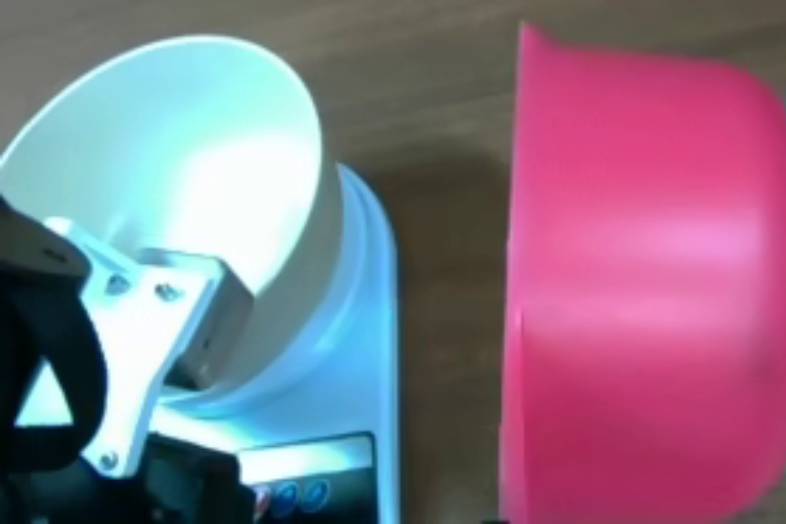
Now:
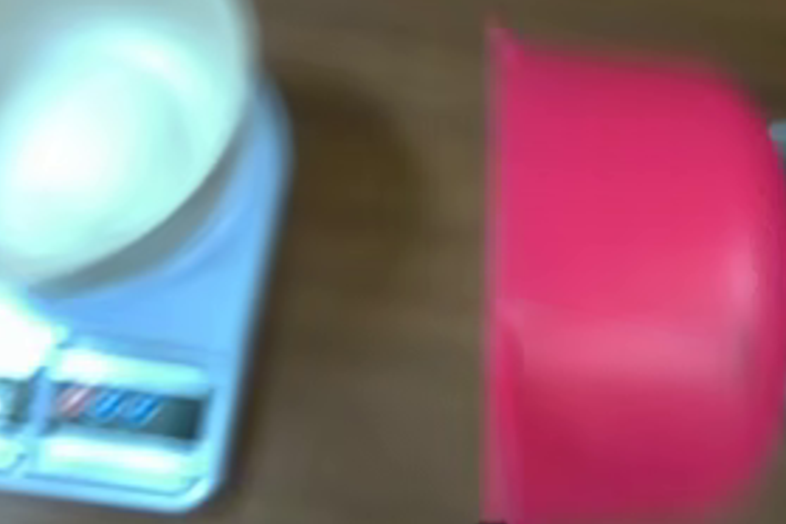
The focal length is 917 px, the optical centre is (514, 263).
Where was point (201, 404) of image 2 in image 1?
[374, 477]
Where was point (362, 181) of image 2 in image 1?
[477, 231]
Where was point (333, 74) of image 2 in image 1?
[428, 147]
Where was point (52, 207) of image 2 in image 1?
hidden
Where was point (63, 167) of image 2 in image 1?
hidden
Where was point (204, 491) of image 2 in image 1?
out of view
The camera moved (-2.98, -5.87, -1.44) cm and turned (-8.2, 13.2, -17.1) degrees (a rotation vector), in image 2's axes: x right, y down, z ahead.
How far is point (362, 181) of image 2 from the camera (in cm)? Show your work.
Same point in image 1: (477, 231)
Lens distortion: small
Without the rotation = (477, 231) rotated by (8.2, -13.2, 17.1) degrees = (292, 53)
Shift in y = 53 - 181 = -128 px
Pixels from centre = 53 - 263 = -210 px
Depth = (focal length * move down - pixels from centre * move ahead) / shift = (917 * (-5.87) - (-210) * (-1.44)) / (-128) = (-5382.79 - 302.4) / (-128) = -5685.19 / (-128) = 44.4 cm
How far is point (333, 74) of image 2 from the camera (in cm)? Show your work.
Same point in image 1: (428, 147)
Lens distortion: small
Without the rotation = (428, 147) rotated by (8.2, -13.2, 17.1) degrees = (265, -52)
Shift in y = -52 - 74 = -126 px
Pixels from centre = -52 - 263 = -315 px
Depth = (focal length * move down - pixels from centre * move ahead) / shift = (917 * (-5.87) - (-315) * (-1.44)) / (-126) = (-5382.79 - 453.6) / (-126) = -5836.39 / (-126) = 46.3 cm
